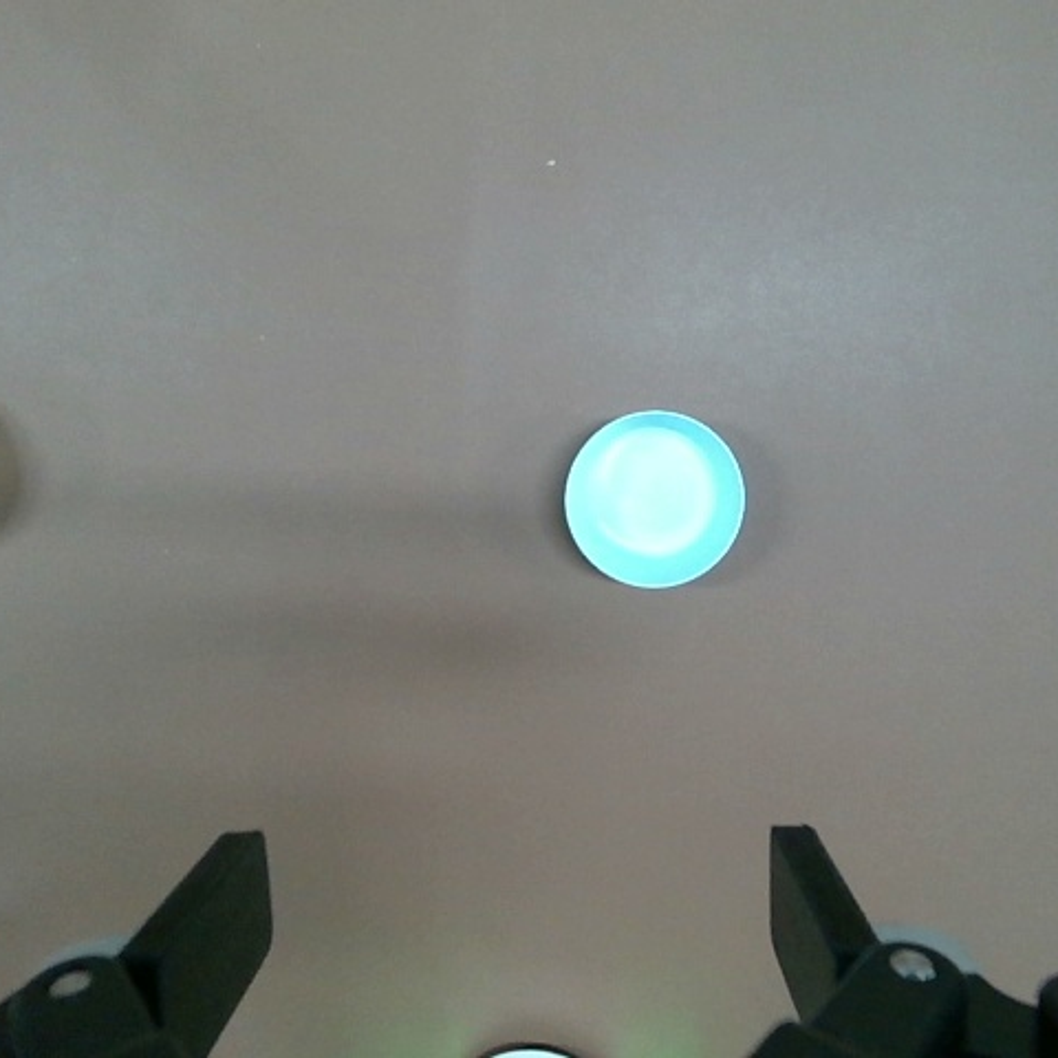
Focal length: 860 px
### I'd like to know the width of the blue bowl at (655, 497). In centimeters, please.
It measures about 12.2 centimeters.

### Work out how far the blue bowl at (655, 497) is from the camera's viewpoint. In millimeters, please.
It's 604 millimeters away.

